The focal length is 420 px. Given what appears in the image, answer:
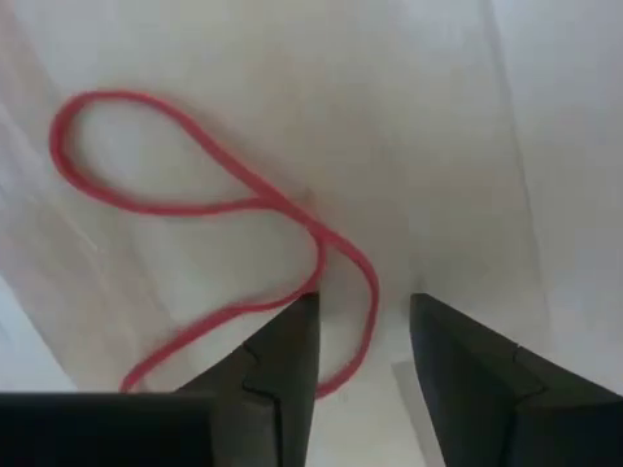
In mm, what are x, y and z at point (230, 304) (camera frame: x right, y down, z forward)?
(-22, 19, 113)

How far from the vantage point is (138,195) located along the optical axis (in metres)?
0.104

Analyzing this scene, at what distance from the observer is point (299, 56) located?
0.299ft

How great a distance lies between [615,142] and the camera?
0.092 metres

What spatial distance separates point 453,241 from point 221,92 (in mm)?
65

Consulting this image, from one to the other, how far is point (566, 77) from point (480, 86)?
0.018 m

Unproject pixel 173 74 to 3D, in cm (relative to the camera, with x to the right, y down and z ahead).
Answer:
(-3.0, -3.5, 9.4)

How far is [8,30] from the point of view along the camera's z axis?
0.093 m

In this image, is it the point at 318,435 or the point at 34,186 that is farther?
the point at 318,435

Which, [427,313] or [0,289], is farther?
[0,289]

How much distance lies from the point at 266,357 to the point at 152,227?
0.177 ft

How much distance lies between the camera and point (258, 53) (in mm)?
91

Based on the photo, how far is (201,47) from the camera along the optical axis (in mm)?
92

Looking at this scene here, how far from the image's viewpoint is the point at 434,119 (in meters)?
0.094

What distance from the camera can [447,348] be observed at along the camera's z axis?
0.265 ft

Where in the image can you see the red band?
[216, 208]

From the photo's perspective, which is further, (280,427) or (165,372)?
(165,372)

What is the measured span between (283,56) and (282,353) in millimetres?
62
